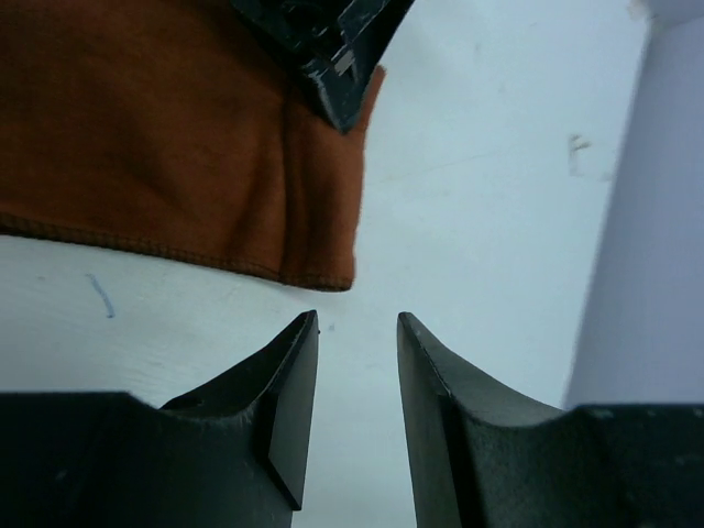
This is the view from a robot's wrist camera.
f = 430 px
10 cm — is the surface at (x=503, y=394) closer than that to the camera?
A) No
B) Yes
B
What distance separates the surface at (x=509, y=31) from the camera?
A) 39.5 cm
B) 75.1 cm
A
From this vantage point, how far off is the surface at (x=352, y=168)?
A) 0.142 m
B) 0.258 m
B
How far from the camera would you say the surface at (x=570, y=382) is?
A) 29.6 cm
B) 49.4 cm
B
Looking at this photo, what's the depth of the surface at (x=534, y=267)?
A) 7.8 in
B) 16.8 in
B
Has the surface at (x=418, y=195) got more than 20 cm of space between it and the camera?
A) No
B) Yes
B
